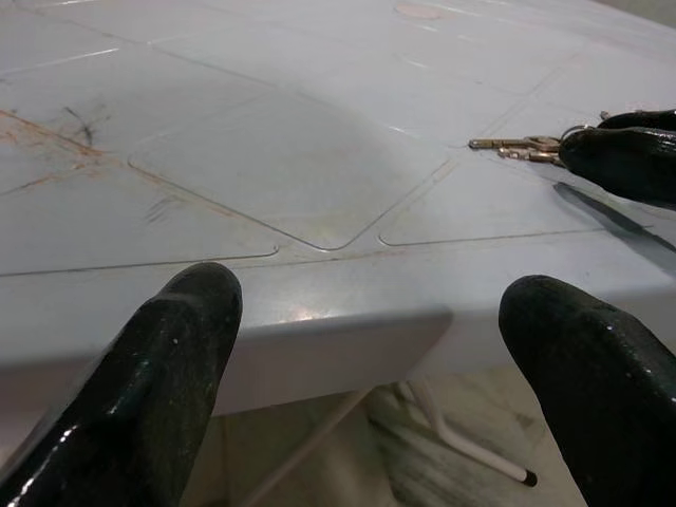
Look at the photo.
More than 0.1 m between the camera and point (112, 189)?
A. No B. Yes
B
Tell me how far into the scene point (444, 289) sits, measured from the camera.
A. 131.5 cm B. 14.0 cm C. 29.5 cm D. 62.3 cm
B
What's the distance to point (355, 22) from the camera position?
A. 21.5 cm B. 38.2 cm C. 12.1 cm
B
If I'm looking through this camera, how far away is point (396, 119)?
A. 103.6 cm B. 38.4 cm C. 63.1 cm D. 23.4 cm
D
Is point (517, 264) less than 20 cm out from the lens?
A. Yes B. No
A
